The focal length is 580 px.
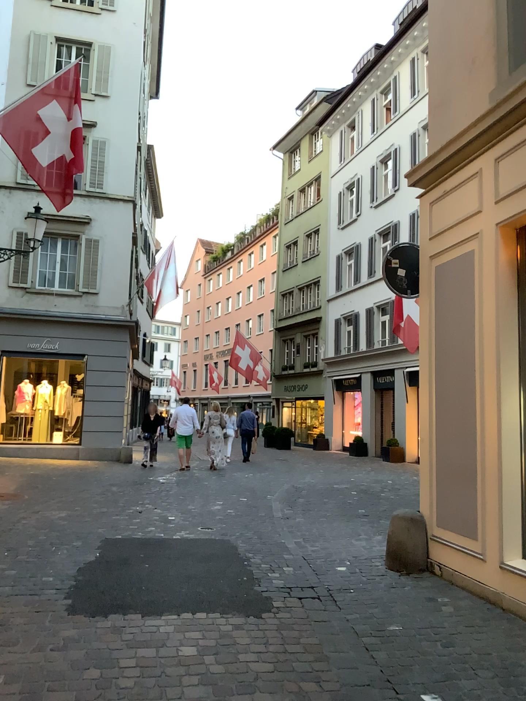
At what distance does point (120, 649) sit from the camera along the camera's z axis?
3.23 metres

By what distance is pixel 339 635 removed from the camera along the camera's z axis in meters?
3.54

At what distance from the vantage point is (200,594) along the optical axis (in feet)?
13.5

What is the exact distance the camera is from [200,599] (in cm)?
403

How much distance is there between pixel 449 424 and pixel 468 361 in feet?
2.01

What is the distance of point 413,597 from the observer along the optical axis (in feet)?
13.7

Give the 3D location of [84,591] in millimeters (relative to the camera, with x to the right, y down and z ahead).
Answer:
(-1247, 1753, 4109)

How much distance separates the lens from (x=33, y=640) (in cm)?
326

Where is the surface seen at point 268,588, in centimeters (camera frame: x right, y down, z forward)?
(5, 181, 428)

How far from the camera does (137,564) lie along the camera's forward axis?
15.6 ft

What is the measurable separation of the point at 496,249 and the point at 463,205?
2.09 ft

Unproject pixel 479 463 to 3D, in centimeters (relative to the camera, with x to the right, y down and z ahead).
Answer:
(164, 90, 438)

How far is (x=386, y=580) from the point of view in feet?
14.7

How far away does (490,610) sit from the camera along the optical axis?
3.97 m
